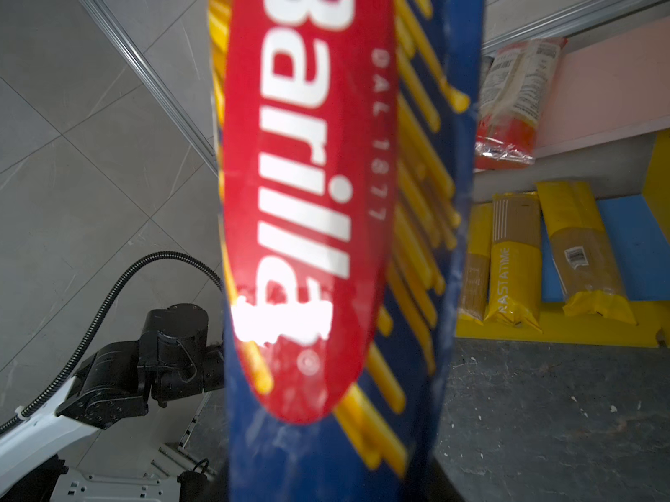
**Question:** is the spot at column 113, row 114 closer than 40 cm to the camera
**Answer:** No.

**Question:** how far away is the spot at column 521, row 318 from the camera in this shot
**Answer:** Close to 43.0 cm.

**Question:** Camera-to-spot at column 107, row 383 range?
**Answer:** That's 31.3 cm.

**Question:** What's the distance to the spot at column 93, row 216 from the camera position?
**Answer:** Depth: 71.6 cm.

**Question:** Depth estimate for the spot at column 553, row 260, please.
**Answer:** Looks like 47.4 cm.

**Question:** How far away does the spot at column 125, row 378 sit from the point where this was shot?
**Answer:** Estimated at 32.3 cm.

